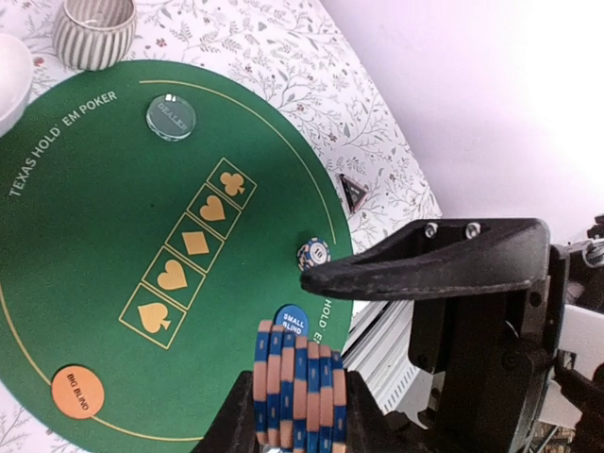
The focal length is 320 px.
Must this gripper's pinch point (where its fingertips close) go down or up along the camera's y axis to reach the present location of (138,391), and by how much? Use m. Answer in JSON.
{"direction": "down", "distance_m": 0.105}

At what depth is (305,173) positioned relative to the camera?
1.522 feet

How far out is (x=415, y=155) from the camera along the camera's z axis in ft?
2.534

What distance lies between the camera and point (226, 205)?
1.203 feet

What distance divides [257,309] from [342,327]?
0.134m

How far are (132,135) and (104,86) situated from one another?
2.95 inches

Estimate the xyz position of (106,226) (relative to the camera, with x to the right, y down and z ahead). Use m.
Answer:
(-0.186, 0.005, 0.273)

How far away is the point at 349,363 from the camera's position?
413mm

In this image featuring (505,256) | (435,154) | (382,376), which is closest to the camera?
(505,256)

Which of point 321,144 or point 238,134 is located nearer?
point 238,134

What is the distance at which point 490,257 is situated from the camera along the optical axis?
84 mm

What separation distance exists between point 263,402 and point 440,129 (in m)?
0.770

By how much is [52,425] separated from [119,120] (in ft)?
1.033

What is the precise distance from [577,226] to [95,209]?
0.879 m

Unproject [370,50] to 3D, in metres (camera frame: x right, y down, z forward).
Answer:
(0.184, -0.443, 0.738)

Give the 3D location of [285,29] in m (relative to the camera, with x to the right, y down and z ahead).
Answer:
(-0.027, -0.376, 0.552)

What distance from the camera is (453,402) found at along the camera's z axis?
11.8cm

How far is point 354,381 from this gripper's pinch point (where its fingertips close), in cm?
2.3

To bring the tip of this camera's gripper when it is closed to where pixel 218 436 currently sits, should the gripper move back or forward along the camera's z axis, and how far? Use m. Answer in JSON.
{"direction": "back", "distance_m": 0.038}

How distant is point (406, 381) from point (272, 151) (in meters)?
0.425

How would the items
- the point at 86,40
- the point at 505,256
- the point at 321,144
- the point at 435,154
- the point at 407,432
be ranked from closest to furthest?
1. the point at 505,256
2. the point at 407,432
3. the point at 86,40
4. the point at 321,144
5. the point at 435,154

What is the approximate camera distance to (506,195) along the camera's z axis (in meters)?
0.652

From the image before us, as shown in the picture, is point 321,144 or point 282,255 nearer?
point 282,255

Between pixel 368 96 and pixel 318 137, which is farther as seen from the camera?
pixel 368 96

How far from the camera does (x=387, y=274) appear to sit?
0.286ft

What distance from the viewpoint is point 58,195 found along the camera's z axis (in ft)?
0.813

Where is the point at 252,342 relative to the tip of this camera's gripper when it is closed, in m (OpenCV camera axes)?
(-0.052, 0.080, 0.241)
